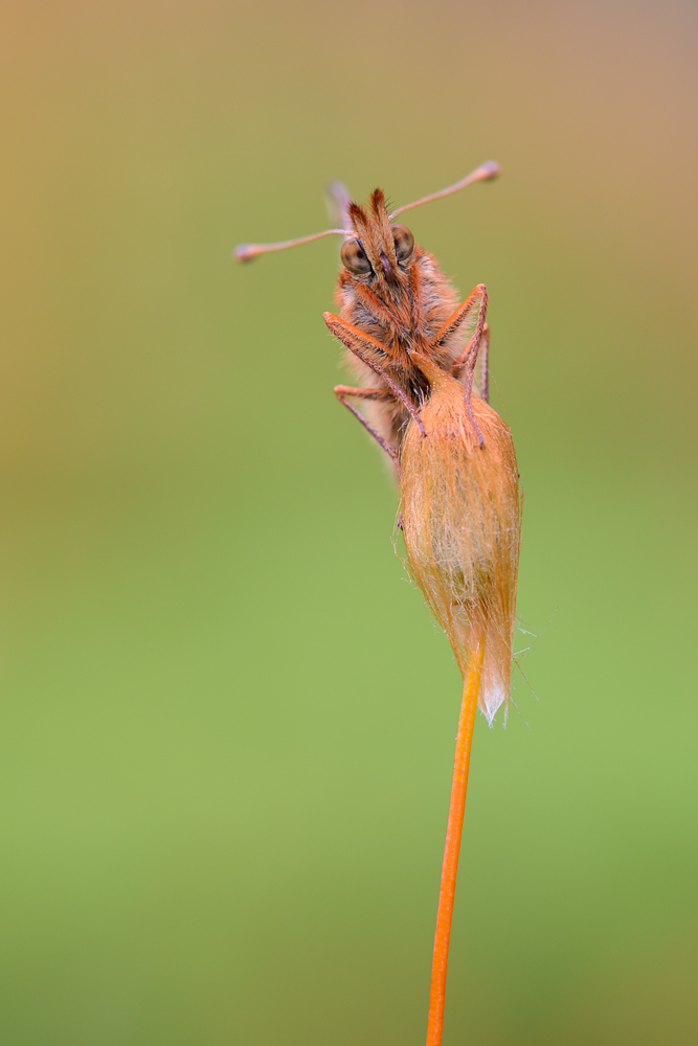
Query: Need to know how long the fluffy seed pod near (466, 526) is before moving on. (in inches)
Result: 0.4 in
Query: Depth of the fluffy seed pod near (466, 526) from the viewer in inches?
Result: 1.2 in
